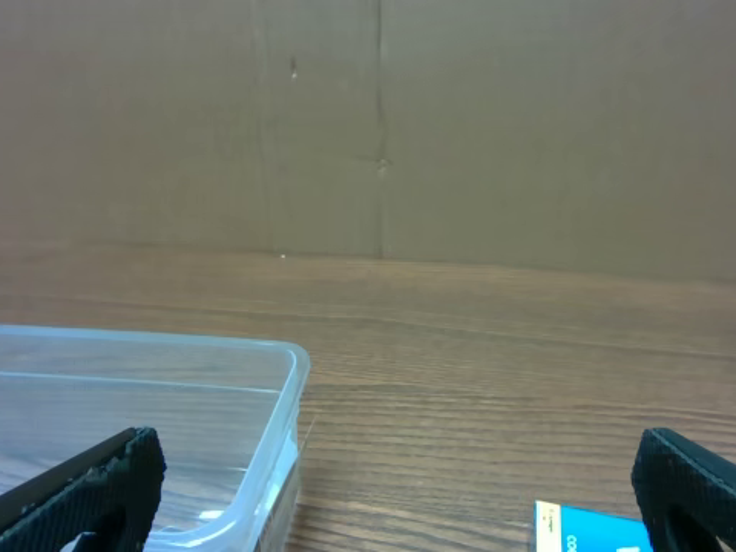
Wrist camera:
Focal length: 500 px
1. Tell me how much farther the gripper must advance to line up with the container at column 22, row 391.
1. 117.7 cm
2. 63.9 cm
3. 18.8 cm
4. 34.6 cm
3
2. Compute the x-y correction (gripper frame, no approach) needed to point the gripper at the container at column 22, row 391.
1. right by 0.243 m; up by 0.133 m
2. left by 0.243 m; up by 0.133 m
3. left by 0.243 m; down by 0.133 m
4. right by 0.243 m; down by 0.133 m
3
